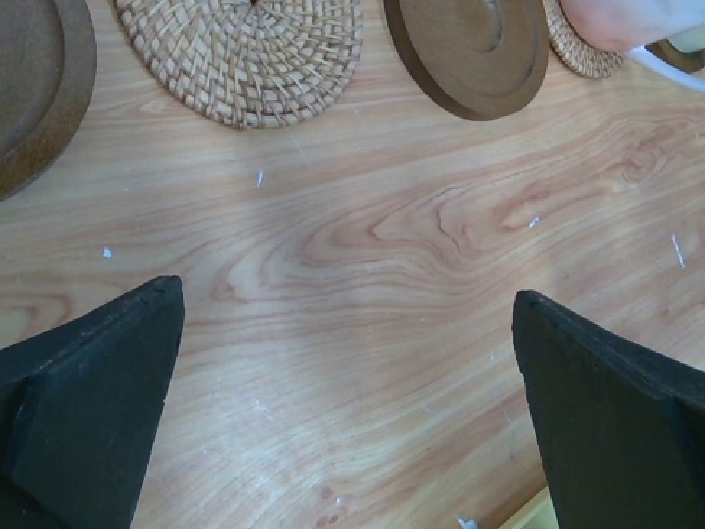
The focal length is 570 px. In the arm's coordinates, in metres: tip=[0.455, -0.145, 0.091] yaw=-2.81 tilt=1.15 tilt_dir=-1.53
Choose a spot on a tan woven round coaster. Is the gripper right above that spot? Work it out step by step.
Tan woven round coaster: at (239, 6)
Spot straight below the gripper: (238, 304)
Offset right in the image ≈ -0.011 m
Offset up in the image ≈ 0.115 m
Image right, in the arm's axes = (cos(yaw), sin(yaw)) = (cos(-2.81), sin(-2.81)) = (-0.946, -0.326)
Image up, in the arm's axes = (-sin(yaw), cos(yaw)) = (0.326, -0.946)
Move = offset right × image right + offset up × image up = -0.011 × (-0.946, -0.326) + 0.115 × (0.326, -0.946) = (0.048, -0.105) m
Goal = tip + move = (0.455, -0.145) + (0.048, -0.105) = (0.503, -0.250) m
Distance to move = √(0.048² + (-0.105)²) = 0.115 m
Lined up (within 0.02 m)? 0.115 ≥ 0.02, so no
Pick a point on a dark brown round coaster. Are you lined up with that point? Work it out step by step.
Dark brown round coaster: at (463, 3)
Spot straight below the gripper: (238, 304)
Offset right in the image ≈ 0.108 m
Offset up in the image ≈ 0.159 m
Image right, in the arm's axes = (cos(yaw), sin(yaw)) = (cos(-2.81), sin(-2.81)) = (-0.946, -0.326)
Image up, in the arm's axes = (-sin(yaw), cos(yaw)) = (0.326, -0.946)
Move = offset right × image right + offset up × image up = 0.108 × (-0.946, -0.326) + 0.159 × (0.326, -0.946) = (-0.050, -0.186) m
Goal = tip + move = (0.455, -0.145) + (-0.050, -0.186) = (0.405, -0.331) m
Distance to move = √((-0.050)² + (-0.186)²) = 0.193 m
Lined up (within 0.02 m)? 0.193 ≥ 0.02, so no
